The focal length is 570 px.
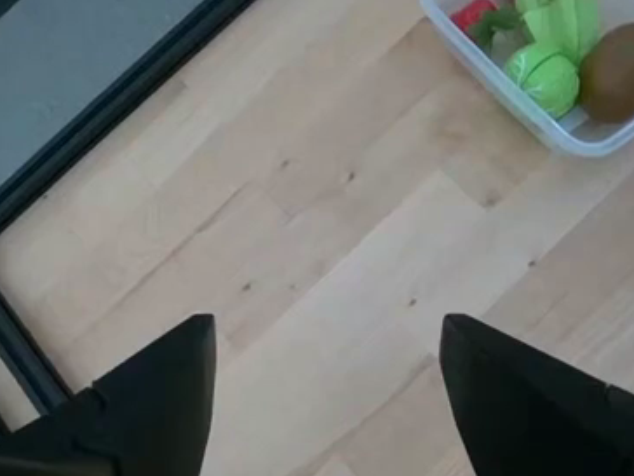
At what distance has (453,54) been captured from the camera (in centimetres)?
43.2

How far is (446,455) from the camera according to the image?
36.7cm

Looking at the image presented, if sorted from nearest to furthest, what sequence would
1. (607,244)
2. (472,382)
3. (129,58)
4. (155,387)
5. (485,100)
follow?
(155,387), (472,382), (607,244), (485,100), (129,58)

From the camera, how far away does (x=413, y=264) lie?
0.40 metres

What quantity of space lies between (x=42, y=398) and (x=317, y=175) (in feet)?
0.83

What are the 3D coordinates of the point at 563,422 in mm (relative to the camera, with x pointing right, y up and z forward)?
(30, -22, 69)

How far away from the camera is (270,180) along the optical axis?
42.5 cm

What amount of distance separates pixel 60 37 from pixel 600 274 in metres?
1.52

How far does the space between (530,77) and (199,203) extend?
246 millimetres

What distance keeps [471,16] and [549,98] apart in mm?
88

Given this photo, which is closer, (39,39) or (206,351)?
(206,351)

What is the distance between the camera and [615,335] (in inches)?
14.71

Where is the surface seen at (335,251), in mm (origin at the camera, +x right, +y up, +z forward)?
(12, -10, 406)

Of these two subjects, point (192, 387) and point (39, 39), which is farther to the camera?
point (39, 39)

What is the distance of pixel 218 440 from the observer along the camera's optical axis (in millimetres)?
384

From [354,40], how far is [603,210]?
21.9 centimetres

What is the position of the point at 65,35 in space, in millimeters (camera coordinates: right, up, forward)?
(-681, 546, 1483)

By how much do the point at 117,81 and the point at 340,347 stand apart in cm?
27.2

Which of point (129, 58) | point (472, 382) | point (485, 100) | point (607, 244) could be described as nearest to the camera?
point (472, 382)

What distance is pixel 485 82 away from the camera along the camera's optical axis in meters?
0.39

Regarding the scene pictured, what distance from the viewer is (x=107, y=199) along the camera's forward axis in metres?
0.44

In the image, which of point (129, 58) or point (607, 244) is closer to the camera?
point (607, 244)

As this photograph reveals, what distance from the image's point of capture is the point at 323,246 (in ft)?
1.34
